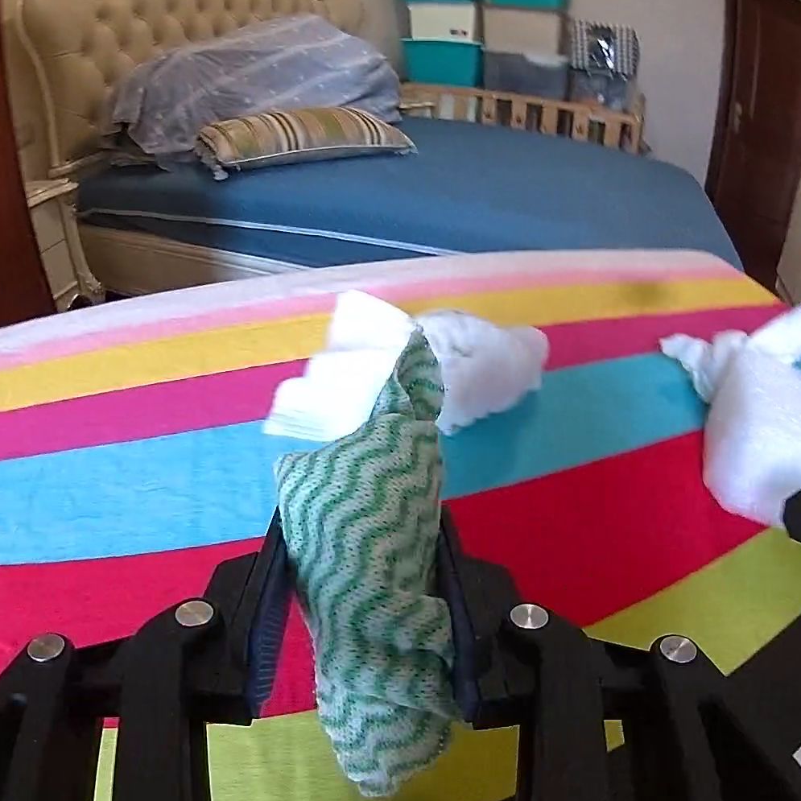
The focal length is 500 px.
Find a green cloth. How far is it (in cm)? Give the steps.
Pixel: (362, 499)
Endpoints: (296, 568), (432, 562)
Span in pixels = √((432 − 296)² + (568 − 562)²) = 136 px
Physical span ≈ 2.6 cm
Distance = focal length × physical span ÷ span in pixels = 500 × 2.6 ÷ 136 = 9.6 cm
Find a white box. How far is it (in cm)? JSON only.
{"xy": [430, 19], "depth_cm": 258.7}
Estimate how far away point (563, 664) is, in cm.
6.1
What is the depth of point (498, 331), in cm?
20.1
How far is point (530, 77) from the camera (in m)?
2.52
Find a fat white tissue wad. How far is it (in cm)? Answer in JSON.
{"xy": [778, 426], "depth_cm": 14.8}
